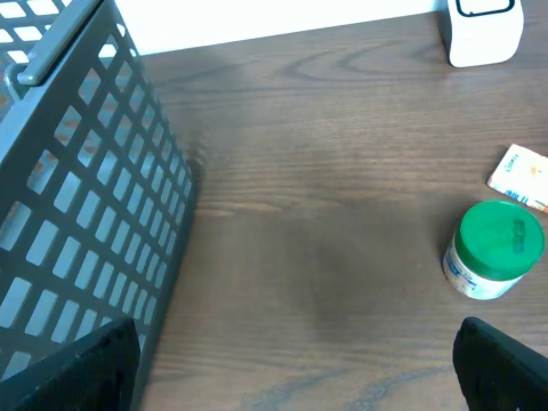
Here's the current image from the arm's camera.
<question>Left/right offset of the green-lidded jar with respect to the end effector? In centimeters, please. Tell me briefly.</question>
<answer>16.5 centimeters to the right or so.</answer>
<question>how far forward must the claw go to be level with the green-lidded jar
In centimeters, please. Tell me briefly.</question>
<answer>Looks like 18.6 centimeters.</answer>
